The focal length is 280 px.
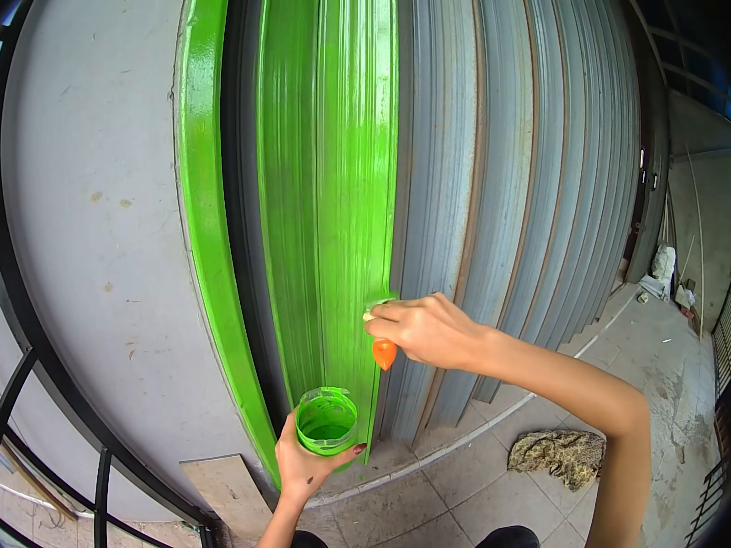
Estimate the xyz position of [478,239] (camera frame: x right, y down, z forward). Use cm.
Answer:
(23.2, -7.2, 53.9)

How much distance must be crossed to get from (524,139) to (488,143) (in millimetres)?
83

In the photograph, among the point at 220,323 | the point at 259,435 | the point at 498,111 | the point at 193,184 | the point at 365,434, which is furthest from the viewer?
the point at 365,434

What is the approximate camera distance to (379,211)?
14.63 inches

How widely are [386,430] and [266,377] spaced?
44.7 cm

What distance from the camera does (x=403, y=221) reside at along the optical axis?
45.8 cm

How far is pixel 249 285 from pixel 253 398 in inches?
6.23

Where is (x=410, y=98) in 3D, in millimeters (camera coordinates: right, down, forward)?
(75, -278, 380)

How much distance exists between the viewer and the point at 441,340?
0.249 m

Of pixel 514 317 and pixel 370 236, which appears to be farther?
pixel 514 317

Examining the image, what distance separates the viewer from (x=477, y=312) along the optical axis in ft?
1.987

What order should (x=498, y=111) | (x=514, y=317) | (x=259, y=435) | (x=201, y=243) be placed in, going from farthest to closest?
(x=514, y=317) > (x=498, y=111) > (x=259, y=435) > (x=201, y=243)

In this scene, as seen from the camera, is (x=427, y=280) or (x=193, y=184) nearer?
(x=193, y=184)

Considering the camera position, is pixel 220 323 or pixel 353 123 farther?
pixel 353 123

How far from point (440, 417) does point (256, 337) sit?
0.649m

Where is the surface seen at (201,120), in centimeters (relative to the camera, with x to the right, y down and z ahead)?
(-14.4, -14.0, 19.4)

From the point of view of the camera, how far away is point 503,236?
528 millimetres

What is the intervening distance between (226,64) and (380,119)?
0.207m

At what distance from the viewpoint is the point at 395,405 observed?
0.656 m

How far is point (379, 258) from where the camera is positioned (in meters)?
0.399

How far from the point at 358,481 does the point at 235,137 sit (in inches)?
31.97

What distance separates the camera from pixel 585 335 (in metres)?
1.139

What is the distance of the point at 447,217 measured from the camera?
44.6cm
